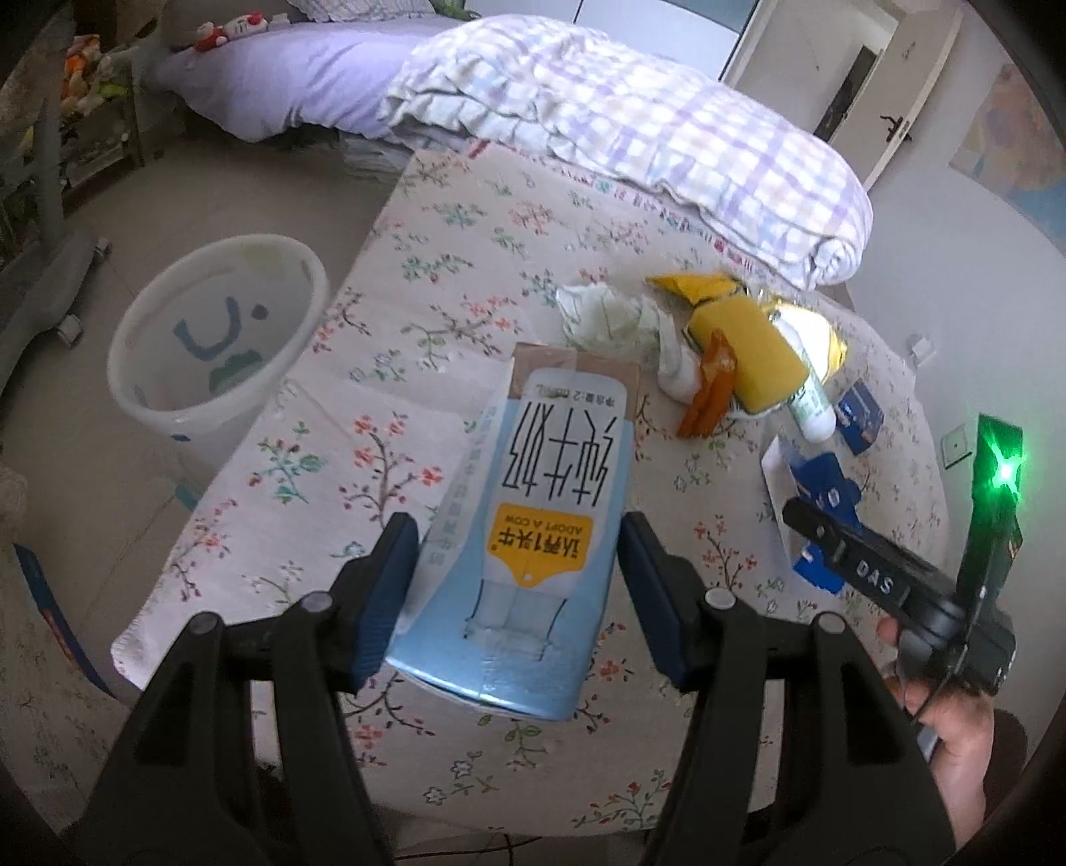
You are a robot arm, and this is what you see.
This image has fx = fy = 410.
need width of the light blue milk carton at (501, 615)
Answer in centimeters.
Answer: 5.0 cm.
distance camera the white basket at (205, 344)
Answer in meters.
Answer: 0.307 m.
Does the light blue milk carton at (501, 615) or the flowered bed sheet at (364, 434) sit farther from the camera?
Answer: The flowered bed sheet.
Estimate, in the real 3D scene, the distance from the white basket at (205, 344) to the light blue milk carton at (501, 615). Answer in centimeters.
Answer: 38.5 cm.
